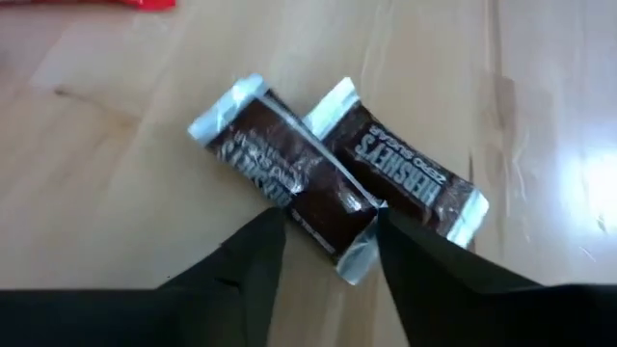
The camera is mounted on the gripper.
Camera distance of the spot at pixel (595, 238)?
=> about 0.128 m
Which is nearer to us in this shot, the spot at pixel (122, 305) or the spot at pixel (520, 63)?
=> the spot at pixel (122, 305)
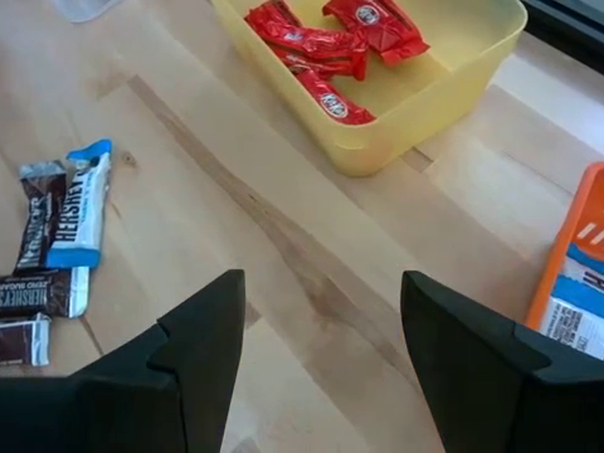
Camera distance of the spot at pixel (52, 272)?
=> about 0.255 m
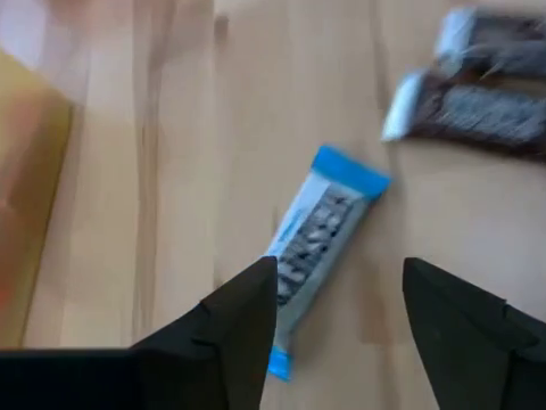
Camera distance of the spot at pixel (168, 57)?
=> about 0.216 m
